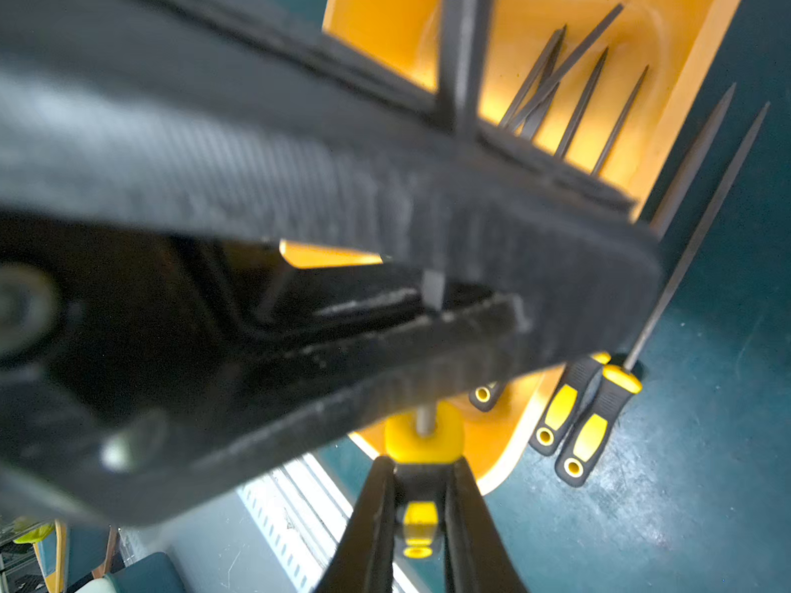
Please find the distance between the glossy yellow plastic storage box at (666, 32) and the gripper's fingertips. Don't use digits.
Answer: twenty-one centimetres
